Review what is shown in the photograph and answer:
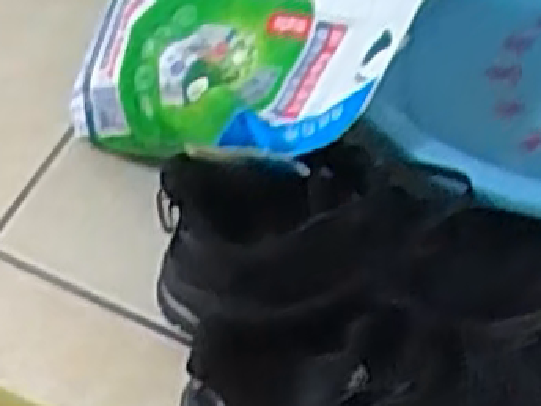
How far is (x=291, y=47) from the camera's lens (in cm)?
69.2

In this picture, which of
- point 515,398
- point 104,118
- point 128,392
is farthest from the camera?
point 104,118

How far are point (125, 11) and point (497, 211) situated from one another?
12.58 inches

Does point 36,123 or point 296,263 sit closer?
point 296,263

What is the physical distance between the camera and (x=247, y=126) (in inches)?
26.03

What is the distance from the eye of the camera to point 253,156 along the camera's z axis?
67.1 centimetres

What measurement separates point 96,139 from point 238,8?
0.493ft

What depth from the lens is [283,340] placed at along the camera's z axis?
2.163ft

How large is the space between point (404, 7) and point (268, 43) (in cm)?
10.8

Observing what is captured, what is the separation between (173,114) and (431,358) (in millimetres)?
231

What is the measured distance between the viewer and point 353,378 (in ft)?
1.96

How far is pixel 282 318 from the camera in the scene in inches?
25.72

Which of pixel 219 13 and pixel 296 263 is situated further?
pixel 219 13

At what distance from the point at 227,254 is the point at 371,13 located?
16.9 cm

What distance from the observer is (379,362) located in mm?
597

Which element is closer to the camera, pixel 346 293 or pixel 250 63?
pixel 346 293

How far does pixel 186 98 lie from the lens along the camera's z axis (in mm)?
704

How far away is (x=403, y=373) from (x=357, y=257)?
7.5 cm

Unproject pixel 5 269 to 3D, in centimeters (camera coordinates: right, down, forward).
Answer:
(-18.1, 4.6, 75.4)

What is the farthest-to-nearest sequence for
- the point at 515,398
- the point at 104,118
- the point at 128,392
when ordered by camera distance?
the point at 104,118 > the point at 128,392 > the point at 515,398

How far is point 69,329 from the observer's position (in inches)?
28.19

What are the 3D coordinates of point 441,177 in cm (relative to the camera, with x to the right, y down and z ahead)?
(9.6, -1.5, 62.2)

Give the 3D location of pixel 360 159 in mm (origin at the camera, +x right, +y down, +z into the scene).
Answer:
(55, -26, 669)
